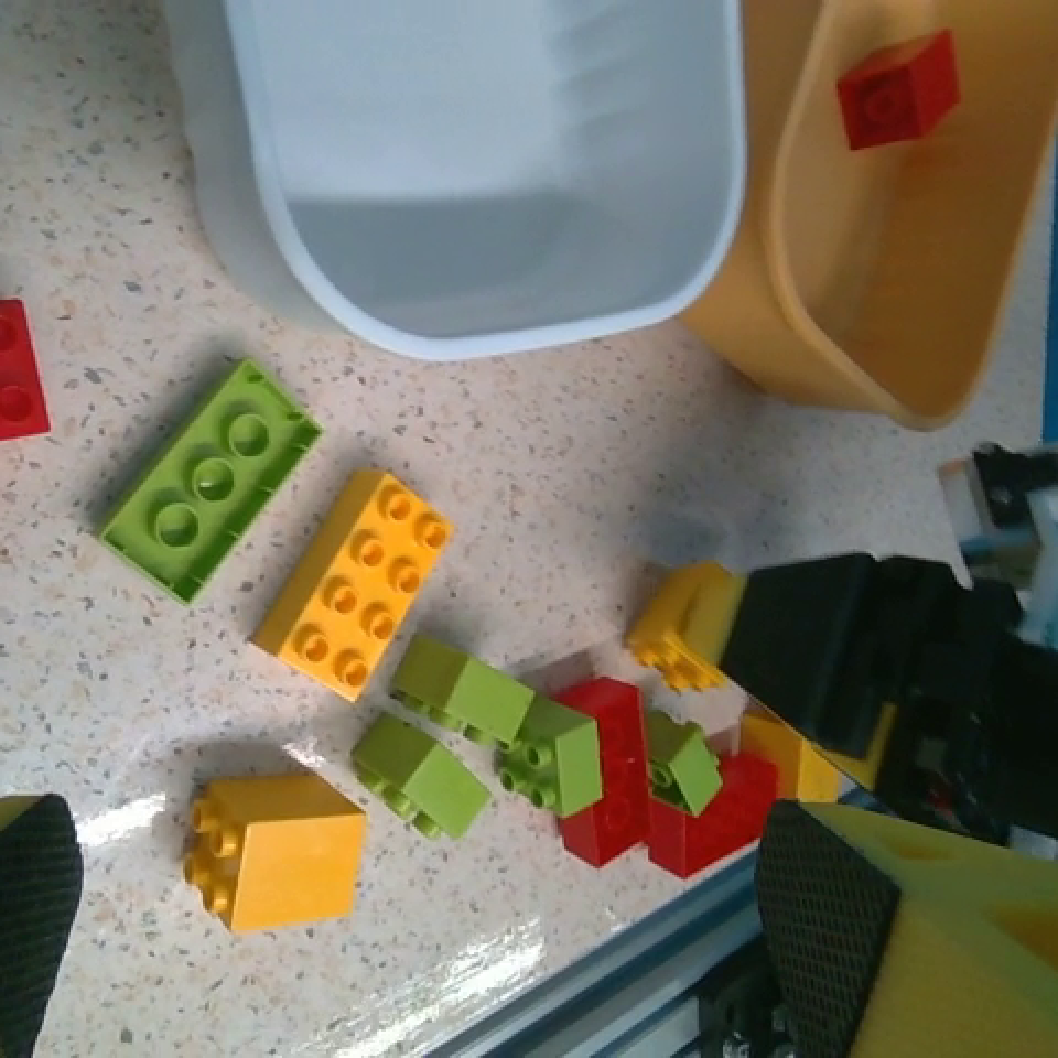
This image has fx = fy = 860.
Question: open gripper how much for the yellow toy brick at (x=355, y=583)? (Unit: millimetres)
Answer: 36

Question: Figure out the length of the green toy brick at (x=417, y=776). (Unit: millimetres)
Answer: 43

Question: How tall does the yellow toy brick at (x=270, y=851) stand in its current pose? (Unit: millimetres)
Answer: 32

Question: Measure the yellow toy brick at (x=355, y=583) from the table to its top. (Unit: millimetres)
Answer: 23

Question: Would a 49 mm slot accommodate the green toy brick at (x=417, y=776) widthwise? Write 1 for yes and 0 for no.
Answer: 1

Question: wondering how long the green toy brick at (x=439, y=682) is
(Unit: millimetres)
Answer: 45

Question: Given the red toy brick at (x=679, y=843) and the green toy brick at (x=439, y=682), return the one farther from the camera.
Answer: red toy brick

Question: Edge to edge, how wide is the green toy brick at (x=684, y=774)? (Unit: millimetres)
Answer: 26

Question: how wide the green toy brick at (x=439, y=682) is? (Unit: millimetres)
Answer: 23

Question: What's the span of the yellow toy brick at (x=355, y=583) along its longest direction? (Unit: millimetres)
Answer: 62

